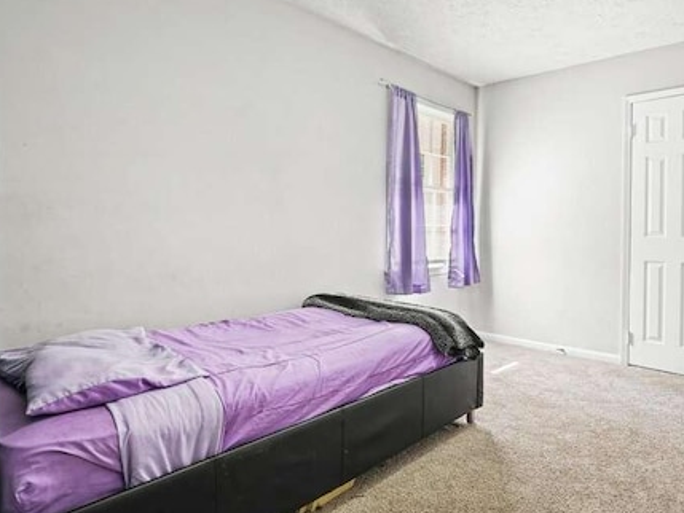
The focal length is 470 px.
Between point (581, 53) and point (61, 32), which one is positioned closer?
point (61, 32)

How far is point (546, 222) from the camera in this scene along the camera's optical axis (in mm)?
4257

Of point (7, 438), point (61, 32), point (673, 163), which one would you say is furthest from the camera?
point (673, 163)

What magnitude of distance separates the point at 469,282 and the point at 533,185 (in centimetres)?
112

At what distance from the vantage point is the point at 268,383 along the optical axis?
1841 mm

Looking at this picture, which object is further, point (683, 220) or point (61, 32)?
point (683, 220)

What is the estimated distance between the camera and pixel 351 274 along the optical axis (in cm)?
367

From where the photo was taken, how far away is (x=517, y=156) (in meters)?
4.44

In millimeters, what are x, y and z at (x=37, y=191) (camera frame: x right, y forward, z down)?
(-1331, 2288, -295)

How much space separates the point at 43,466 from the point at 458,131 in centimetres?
403

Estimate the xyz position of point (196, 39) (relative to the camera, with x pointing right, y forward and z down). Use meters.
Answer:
(-0.80, 2.73, -1.23)

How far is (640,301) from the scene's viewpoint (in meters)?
3.66

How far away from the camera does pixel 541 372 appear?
3666 mm

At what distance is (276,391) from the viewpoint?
6.04ft

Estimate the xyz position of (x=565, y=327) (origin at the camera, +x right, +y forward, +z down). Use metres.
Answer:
(2.05, 4.17, 0.65)

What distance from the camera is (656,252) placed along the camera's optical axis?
11.6 ft

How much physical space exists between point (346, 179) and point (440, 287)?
1.54 metres

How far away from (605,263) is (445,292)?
1.45 metres

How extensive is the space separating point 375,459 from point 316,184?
1.90 m

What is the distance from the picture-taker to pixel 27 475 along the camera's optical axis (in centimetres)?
131

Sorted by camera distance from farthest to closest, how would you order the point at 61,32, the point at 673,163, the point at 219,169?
the point at 673,163
the point at 219,169
the point at 61,32

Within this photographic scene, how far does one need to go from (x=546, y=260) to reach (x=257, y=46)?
3082 mm
